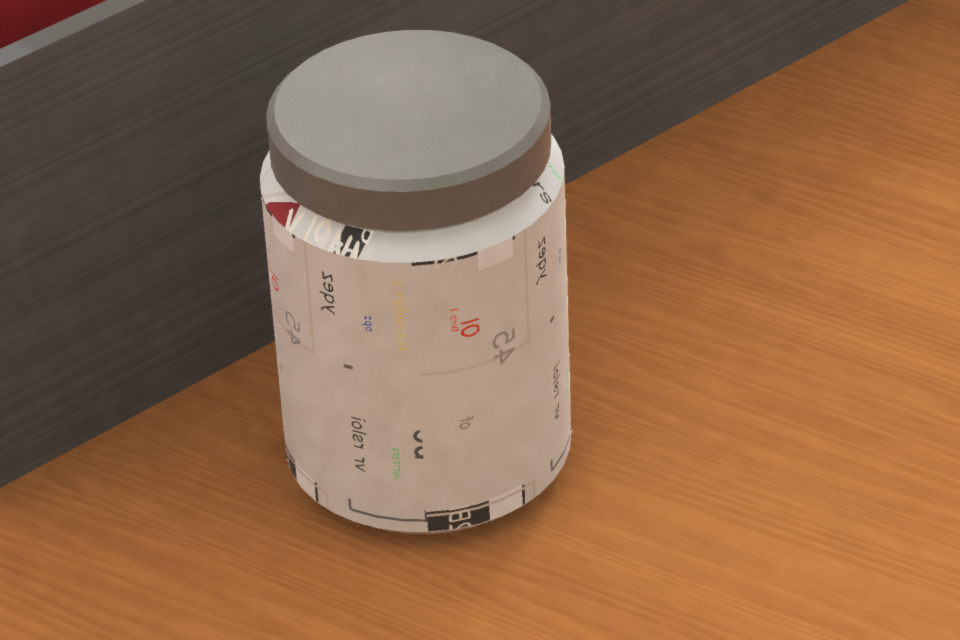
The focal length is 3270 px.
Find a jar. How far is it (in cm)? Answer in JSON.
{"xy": [418, 280], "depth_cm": 76.0}
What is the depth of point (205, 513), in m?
0.825
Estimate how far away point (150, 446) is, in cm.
84.7
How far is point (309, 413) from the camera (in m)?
0.800
